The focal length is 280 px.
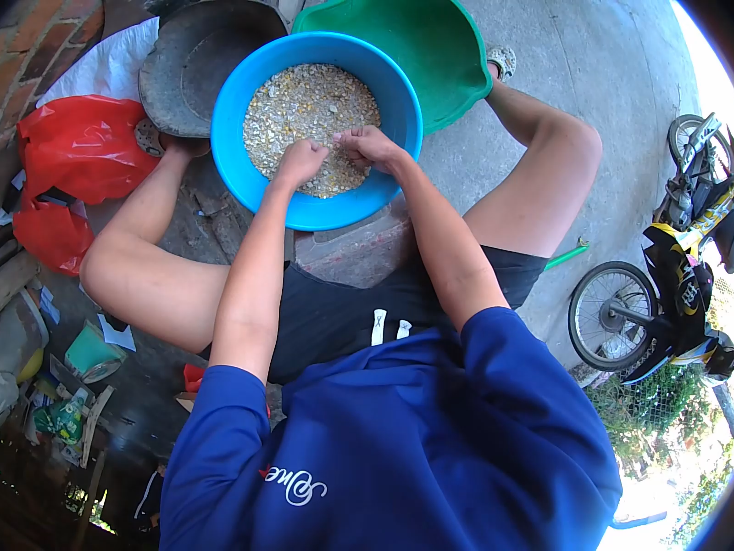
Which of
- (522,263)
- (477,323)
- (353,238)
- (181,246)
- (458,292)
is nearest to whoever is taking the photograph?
(477,323)

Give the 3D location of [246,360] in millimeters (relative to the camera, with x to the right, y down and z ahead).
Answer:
(-126, 89, 268)

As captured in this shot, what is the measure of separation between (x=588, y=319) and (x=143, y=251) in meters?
1.70

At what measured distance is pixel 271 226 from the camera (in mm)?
381

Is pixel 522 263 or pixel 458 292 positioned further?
pixel 522 263

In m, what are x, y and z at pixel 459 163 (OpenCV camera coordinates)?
(0.311, -0.368, 0.847)

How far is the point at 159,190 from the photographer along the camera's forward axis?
412mm

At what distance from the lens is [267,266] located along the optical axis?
35.1cm

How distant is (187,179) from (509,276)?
87.6cm

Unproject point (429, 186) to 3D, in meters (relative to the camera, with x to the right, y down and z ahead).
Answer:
(0.097, -0.135, 0.409)

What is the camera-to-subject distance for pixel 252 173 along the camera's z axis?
529mm

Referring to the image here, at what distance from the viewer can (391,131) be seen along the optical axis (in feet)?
1.76

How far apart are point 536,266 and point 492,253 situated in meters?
0.08

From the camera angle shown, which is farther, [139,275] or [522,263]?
[522,263]

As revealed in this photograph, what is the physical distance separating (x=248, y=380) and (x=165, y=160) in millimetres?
535

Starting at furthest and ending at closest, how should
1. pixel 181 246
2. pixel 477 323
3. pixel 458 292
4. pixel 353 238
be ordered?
pixel 181 246
pixel 353 238
pixel 458 292
pixel 477 323

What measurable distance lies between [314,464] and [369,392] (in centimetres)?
9.3

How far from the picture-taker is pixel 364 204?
0.55 m

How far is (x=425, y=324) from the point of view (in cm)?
38.4

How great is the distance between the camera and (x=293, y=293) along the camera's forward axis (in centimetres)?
40.8

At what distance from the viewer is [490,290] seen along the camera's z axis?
0.985 feet

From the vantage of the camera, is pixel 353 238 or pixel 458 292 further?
pixel 353 238

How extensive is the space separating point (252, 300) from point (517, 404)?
0.975 feet
